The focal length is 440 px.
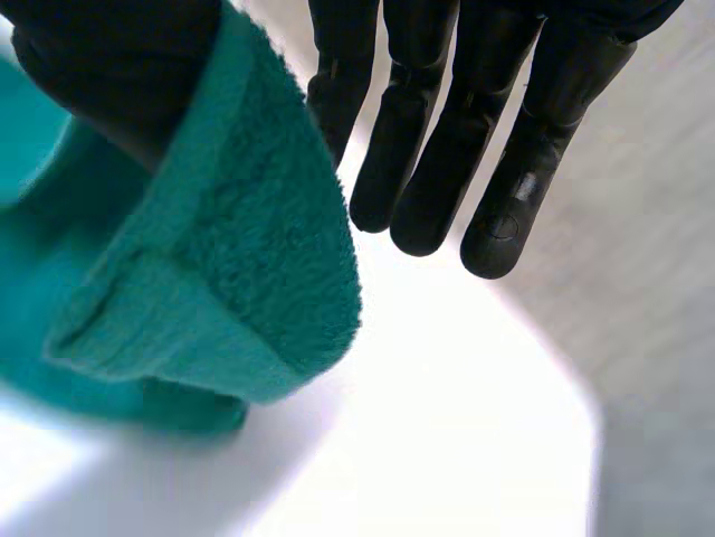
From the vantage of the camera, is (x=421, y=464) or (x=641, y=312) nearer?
(x=421, y=464)

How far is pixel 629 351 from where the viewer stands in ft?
2.00

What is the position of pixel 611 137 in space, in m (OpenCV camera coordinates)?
(0.329, -0.163, 0.556)

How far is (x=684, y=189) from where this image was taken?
1.750ft

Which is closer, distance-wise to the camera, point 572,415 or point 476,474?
point 476,474

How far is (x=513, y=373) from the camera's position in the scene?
2.072 feet

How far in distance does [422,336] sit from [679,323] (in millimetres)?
343

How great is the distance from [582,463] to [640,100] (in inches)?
18.92

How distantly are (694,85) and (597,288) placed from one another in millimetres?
267

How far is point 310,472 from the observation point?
32.7cm

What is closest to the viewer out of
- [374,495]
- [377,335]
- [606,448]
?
[374,495]

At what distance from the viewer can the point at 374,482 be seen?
1.168 feet

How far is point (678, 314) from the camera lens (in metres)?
0.57

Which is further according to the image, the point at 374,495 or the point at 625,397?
the point at 625,397

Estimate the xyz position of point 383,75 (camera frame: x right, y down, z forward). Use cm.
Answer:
(4.7, -29.2, 67.8)

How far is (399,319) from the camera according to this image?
1.771 ft

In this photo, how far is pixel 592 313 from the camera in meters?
0.62

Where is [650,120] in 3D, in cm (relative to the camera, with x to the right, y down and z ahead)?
(36.2, -17.6, 53.1)

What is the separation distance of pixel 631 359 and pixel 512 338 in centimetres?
16.0

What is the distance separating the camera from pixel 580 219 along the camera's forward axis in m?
0.60

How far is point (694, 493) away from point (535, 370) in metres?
0.27

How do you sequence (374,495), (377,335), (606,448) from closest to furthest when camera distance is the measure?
(374,495) → (377,335) → (606,448)

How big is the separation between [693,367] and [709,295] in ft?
0.33
